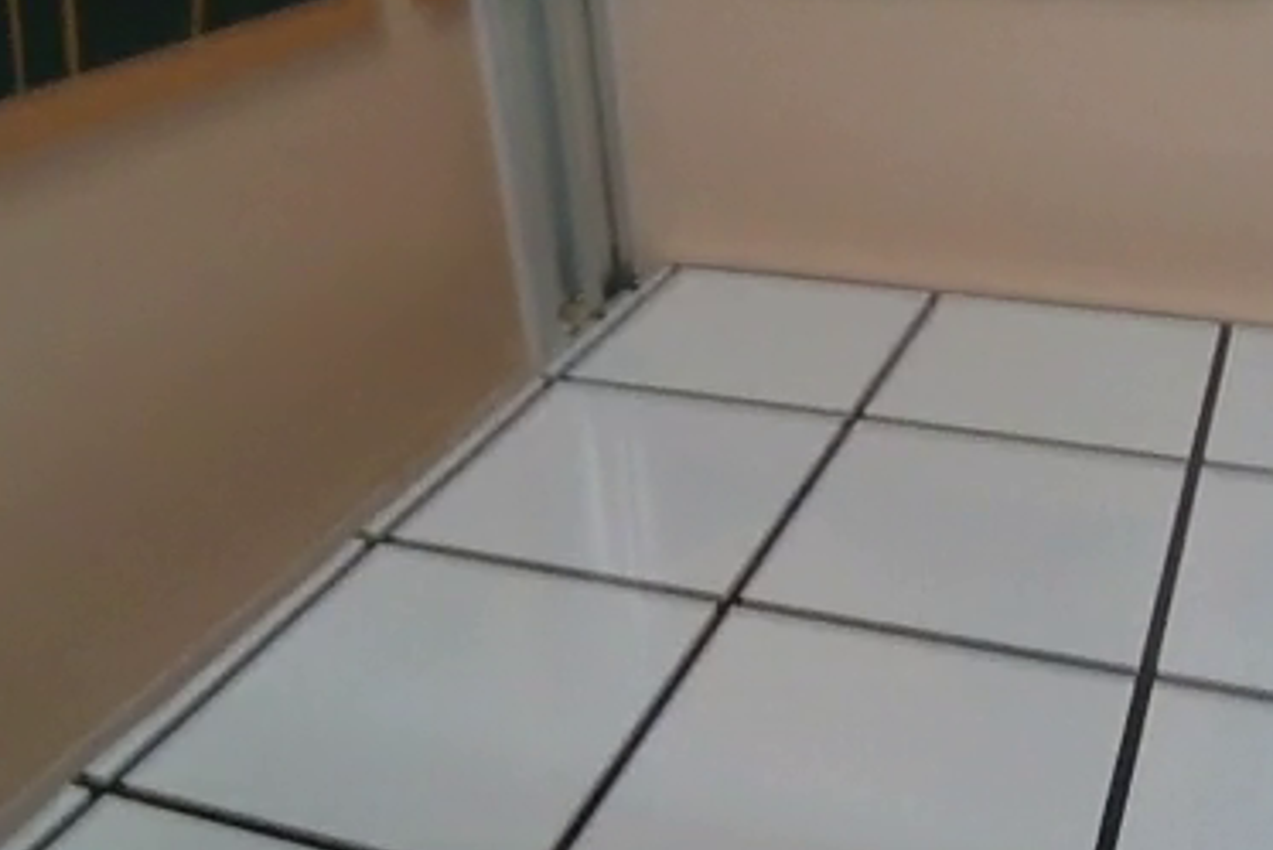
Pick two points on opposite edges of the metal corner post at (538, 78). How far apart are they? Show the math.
True size ≈ 4.7 cm
Opposite edges: (487, 86), (609, 67)
Size in the image = √((609 - 487)² + (86 - 67)²) = 123 px
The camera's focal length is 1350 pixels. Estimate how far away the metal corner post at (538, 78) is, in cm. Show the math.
Distance = focal length · true size / size in the image = 1350 · 4.7 / 123 = 51.6 cm
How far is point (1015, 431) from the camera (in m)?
0.393
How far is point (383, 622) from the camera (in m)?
0.324
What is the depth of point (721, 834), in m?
0.263
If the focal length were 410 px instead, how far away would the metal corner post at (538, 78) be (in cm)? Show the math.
Distance = focal length · true size / size in the image = 410 · 4.7 / 123 = 15.7 cm
